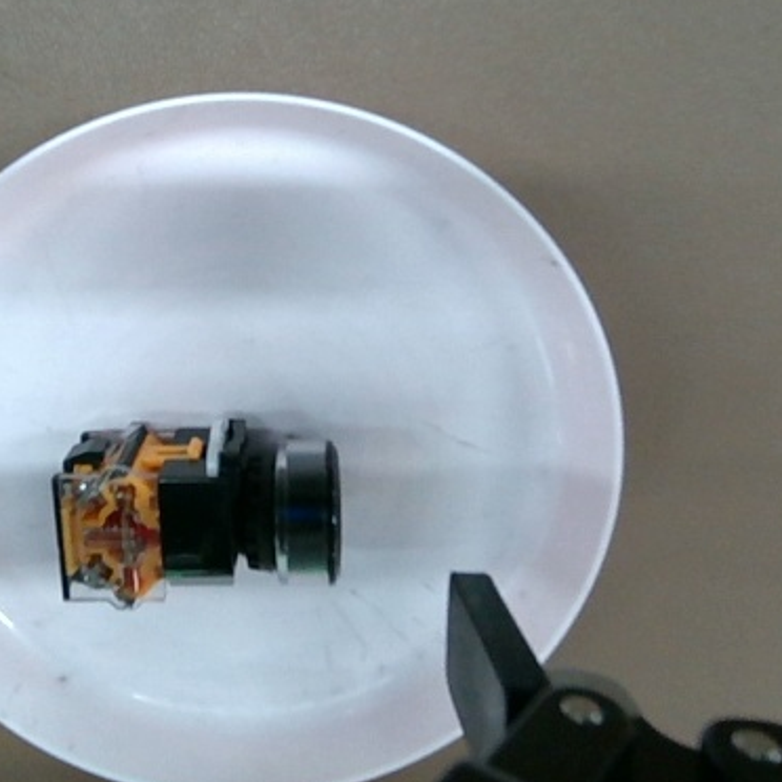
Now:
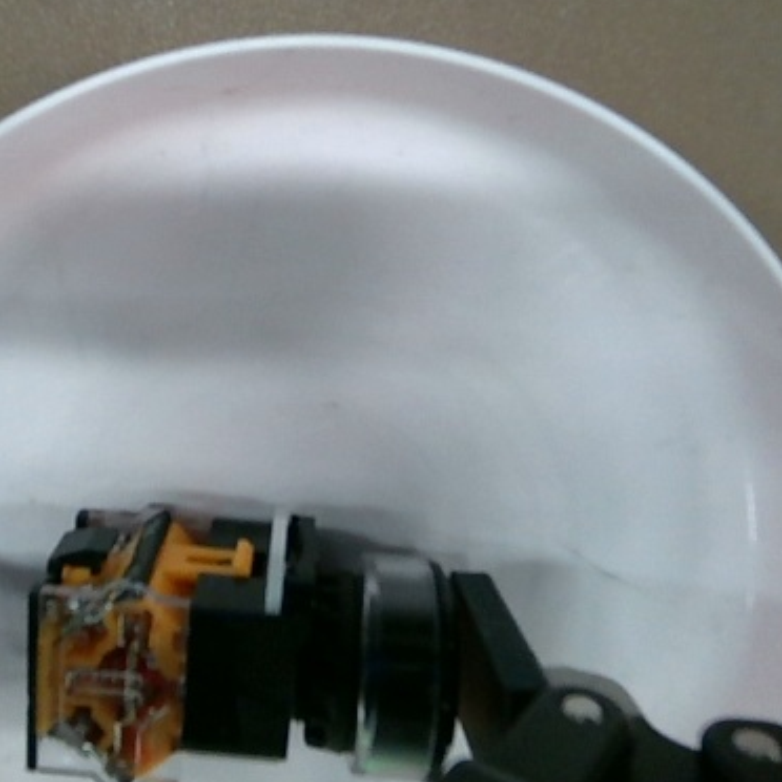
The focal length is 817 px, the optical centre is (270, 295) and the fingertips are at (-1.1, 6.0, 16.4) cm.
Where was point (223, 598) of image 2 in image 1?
[181, 472]
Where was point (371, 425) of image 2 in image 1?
[279, 350]
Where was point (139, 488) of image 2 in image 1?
[123, 412]
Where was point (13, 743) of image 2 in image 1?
[51, 591]
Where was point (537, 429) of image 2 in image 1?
[396, 343]
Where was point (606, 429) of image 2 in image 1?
[444, 339]
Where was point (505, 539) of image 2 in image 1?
[385, 422]
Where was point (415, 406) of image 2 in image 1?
[308, 334]
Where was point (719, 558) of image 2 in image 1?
[533, 423]
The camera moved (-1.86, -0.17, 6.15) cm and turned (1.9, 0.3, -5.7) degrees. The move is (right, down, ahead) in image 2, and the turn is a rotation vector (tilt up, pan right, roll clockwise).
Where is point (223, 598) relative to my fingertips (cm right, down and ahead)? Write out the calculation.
Same point in image 1: (181, 472)
Lens distortion: small
With the camera's turn undone = (181, 472) rotated by (-1.9, -0.3, 5.7) degrees = (157, 491)
Parallax in y = 491 - 598 = -107 px
Pixels from centre = 491 - 295 = 196 px
Depth = (focal length × move down - pixels from centre × move ahead) / parallax = (817 × (-0.17) - 196 × 6.15) / (-107) = (-138.89 - 1205.4) / (-107) = -1344.29 / (-107) = 12.6 cm
Right of the camera = (x - centre x) × depth / focal length = (223 - 270) × 12.6 / 817 = -0.7 cm
Down from the camera = (y - centre y) × depth / focal length = (598 - 295) × 12.6 / 817 = 4.7 cm
From the fingertips = (right, down, depth) - fingertips = (-0.7, 4.7, 12.6) - (-1.1, 6.0, 16.4) = (0.4, -1.3, -3.8) cm
Between the fingers? maybe
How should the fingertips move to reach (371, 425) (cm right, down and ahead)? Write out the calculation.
Same point in image 1: (279, 350)
Lens distortion: small
With the camera's turn undone = (279, 350) rotated by (-1.9, -0.3, 5.7) degrees = (268, 378)
Parallax in x = 268 - 371 = -103 px
Pixels from centre = 268 - 270 = -2 px
Depth = (focal length × move right - pixels from centre × move ahead) / parallax = (817 × (-1.86) - (-2) × 6.15) / (-103) = (-1519.62 - (-12.3)) / (-103) = -1507.32 / (-103) = 14.6 cm
Right of the camera = (x - centre x) × depth / focal length = (371 - 270) × 14.6 / 817 = 1.8 cm
Down from the camera = (y - centre y) × depth / focal length = (425 - 295) × 14.6 / 817 = 2.3 cm
From the fingertips = (right, down, depth) - fingertips = (1.8, 2.3, 14.6) - (-1.1, 6.0, 16.4) = (2.9, -3.7, -1.8) cm
Between the fingers? no
